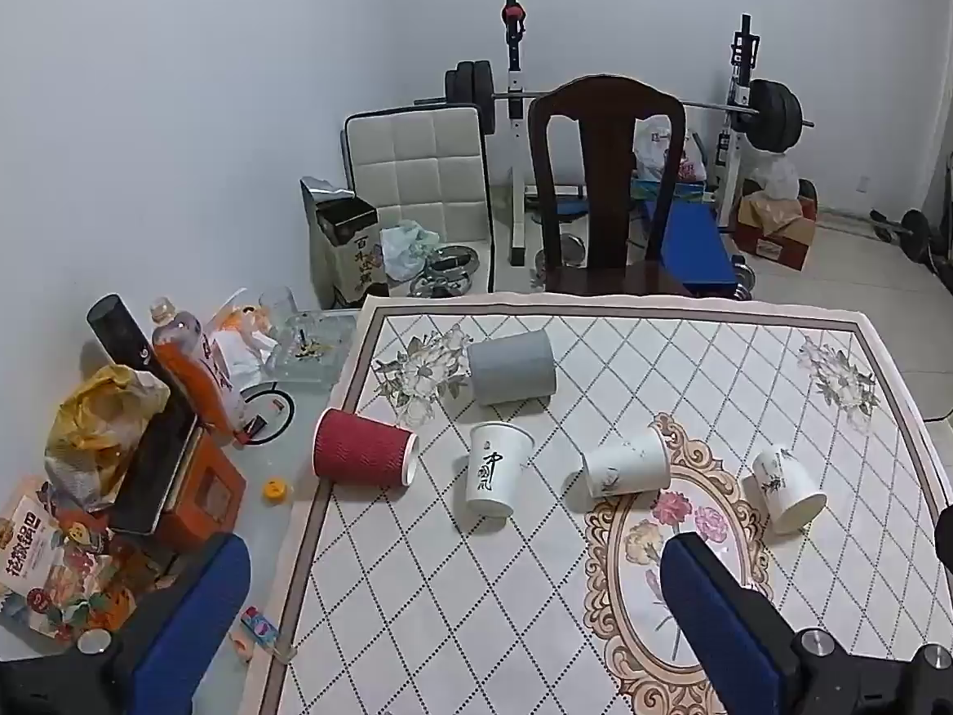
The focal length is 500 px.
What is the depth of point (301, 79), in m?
1.011
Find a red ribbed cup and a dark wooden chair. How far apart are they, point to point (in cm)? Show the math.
Red ribbed cup: at (363, 460), depth ≈ 54.0 cm
Dark wooden chair: at (604, 187), depth ≈ 118.8 cm
Gap in the image plane ≈ 78.0 cm
Depth gap = 118.8 - 54.0 = 64.8 cm
Straight-line distance = sqrt(gap in the image plane^2 + depth gap^2) = sqrt(78.0^2 + 64.8^2) = 101.4 cm
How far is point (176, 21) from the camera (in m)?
0.551
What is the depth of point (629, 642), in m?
0.425
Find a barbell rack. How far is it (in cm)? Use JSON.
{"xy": [743, 77], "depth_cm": 152.0}
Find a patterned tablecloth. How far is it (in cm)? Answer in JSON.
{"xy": [449, 611], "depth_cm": 47.2}
